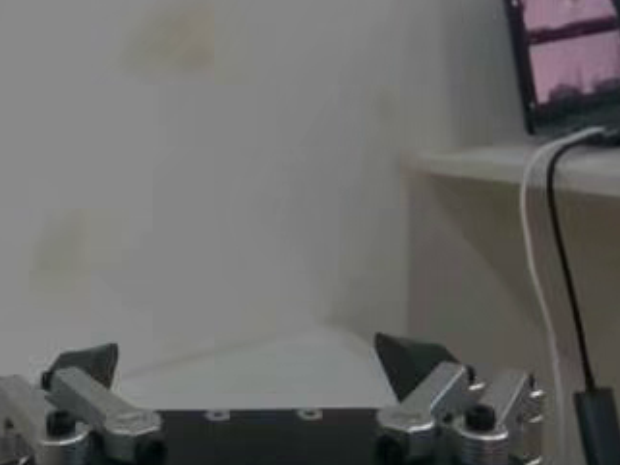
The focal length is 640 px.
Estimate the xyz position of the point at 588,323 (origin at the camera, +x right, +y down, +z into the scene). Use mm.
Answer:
(322, 105, 805)

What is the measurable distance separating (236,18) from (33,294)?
34.2cm

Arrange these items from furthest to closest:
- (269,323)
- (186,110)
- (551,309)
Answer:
(551,309) > (269,323) > (186,110)

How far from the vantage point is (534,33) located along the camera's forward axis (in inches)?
26.00

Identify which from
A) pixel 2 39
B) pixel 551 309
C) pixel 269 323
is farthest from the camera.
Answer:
pixel 551 309

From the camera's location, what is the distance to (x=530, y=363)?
823mm

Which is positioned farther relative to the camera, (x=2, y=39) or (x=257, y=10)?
(x=257, y=10)

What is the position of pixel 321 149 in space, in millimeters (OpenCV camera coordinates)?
(10, -89, 687)

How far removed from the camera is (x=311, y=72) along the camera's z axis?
0.670 meters

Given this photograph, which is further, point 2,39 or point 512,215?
point 512,215

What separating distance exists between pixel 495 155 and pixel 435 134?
9.7 centimetres

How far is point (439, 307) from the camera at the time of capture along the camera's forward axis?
2.523ft

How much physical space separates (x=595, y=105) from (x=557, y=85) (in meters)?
0.050

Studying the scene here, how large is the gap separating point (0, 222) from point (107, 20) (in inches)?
8.67

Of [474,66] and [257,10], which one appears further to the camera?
[474,66]

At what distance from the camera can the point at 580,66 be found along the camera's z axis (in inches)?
26.77

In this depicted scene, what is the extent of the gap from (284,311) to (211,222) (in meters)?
0.129

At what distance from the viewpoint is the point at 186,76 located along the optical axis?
24.43 inches

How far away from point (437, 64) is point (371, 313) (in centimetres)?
28.7

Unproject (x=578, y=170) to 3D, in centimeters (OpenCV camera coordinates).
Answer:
(19.4, -4.6, 49.7)

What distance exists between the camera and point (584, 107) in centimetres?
68.1

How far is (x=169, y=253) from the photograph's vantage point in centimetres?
64.1

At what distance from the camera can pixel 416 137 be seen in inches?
28.63
